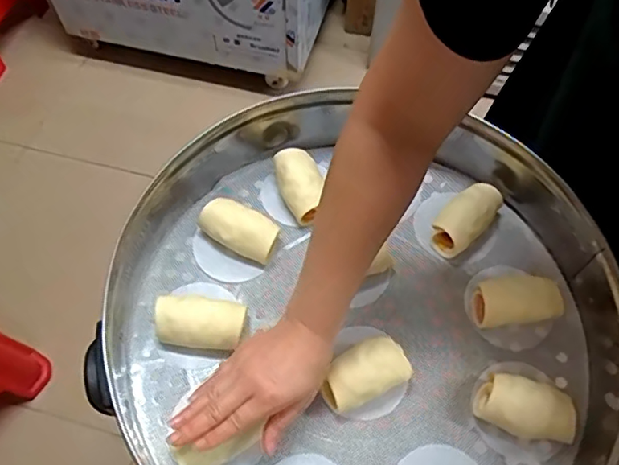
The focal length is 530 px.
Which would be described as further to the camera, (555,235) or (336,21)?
(336,21)

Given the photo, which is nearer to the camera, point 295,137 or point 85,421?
point 295,137

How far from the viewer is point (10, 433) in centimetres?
110.7

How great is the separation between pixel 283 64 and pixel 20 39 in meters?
0.875

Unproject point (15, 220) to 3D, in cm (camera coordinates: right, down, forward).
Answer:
(-73.5, -2.9, 133.4)

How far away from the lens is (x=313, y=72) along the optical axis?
59.49 inches

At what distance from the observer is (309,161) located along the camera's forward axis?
0.677 meters

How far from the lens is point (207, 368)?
57.5cm

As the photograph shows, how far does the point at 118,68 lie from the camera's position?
1541mm

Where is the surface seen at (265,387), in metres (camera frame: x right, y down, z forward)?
(-0.039, 0.138, 0.474)

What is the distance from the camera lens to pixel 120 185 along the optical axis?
4.654ft

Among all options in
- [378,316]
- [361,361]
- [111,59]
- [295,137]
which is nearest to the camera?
[361,361]

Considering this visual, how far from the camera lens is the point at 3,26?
1597mm

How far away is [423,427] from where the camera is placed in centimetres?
54.8

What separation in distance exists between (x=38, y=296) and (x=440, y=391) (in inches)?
43.91

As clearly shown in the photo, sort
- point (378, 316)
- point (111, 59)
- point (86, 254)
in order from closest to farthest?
point (378, 316), point (86, 254), point (111, 59)

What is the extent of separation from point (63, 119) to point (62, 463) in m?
0.891

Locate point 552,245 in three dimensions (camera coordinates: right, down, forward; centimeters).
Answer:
(29.7, 1.6, 65.2)

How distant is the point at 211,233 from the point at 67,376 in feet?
2.683

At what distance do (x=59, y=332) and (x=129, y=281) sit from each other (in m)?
0.893

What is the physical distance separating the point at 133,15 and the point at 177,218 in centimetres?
94.6

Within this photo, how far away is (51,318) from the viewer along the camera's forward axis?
133.0cm

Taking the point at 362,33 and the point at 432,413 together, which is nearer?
the point at 432,413
